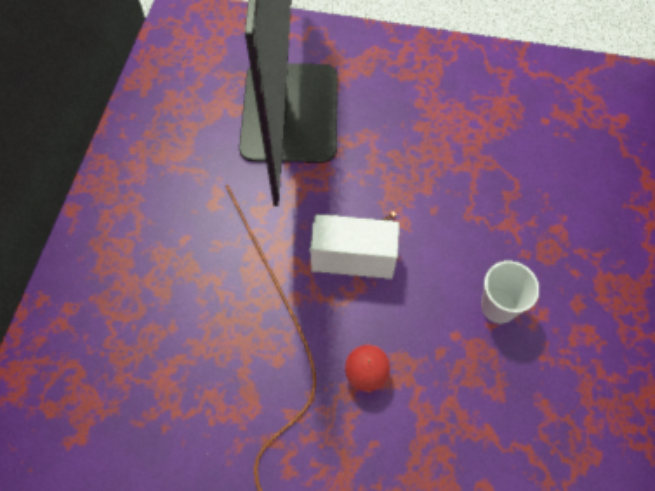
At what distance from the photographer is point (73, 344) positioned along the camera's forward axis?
0.970 meters

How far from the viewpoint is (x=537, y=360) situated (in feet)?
3.116

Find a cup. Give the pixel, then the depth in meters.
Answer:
(508, 292), 0.987 meters

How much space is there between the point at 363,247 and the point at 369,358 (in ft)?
0.527

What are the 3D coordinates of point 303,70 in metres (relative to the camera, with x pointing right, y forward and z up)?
(-0.046, 1.180, 0.331)

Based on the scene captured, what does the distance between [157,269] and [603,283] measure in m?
0.709

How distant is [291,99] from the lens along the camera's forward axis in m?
1.150

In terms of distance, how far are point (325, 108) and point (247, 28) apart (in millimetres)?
549

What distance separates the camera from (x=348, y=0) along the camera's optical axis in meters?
2.262

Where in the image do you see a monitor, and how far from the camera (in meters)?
(304, 80), 1.169 meters

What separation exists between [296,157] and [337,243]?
0.741 ft

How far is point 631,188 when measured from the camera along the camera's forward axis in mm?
1077

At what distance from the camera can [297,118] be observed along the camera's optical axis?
1.132 meters

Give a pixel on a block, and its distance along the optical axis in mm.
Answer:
(353, 247), 940 mm

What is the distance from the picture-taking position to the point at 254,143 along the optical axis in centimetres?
110.9

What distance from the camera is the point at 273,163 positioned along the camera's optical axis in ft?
2.680

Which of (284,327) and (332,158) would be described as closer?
(284,327)

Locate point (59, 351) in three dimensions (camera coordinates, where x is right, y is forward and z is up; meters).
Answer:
(-0.386, 0.966, -0.151)
